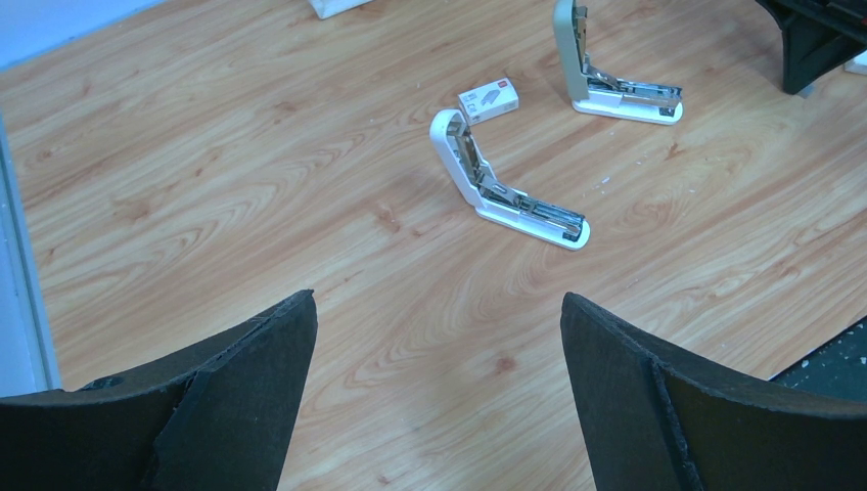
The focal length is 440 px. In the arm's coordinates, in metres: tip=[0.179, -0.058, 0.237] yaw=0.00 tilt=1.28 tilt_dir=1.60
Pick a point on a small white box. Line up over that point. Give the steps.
Small white box: at (489, 101)
Where the gripper would land: (465, 377)
Gap right in the image ≈ 0.029 m
Gap up in the image ≈ 0.262 m
Image right, in the arm's axes = (cos(yaw), sin(yaw)) = (cos(0.00), sin(0.00)) = (1.000, 0.000)
Image up, in the arm's axes = (-sin(yaw), cos(yaw)) = (0.000, 1.000)
Move = gap right × image right + gap up × image up = 0.029 × (1.000, 0.000) + 0.262 × (0.000, 1.000) = (0.029, 0.262) m
Goal = tip + move = (0.179, -0.058) + (0.029, 0.262) = (0.208, 0.204) m
Distance to move = √(0.029² + 0.262²) = 0.264 m
Lined up before the move (within 0.02 m)? 0.264 ≥ 0.02, so no
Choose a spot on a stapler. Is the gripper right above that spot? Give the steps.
Stapler: at (504, 205)
Where the gripper would land: (465, 377)
Gap right in the image ≈ 0.037 m
Gap up in the image ≈ 0.142 m
Image right, in the arm's axes = (cos(yaw), sin(yaw)) = (cos(0.00), sin(0.00)) = (1.000, 0.000)
Image up, in the arm's axes = (-sin(yaw), cos(yaw)) = (0.000, 1.000)
Move = gap right × image right + gap up × image up = 0.037 × (1.000, 0.000) + 0.142 × (0.000, 1.000) = (0.037, 0.142) m
Goal = tip + move = (0.179, -0.058) + (0.037, 0.142) = (0.216, 0.084) m
Distance to move = √(0.037² + 0.142²) = 0.147 m
Lined up (within 0.02 m)? 0.147 ≥ 0.02, so no
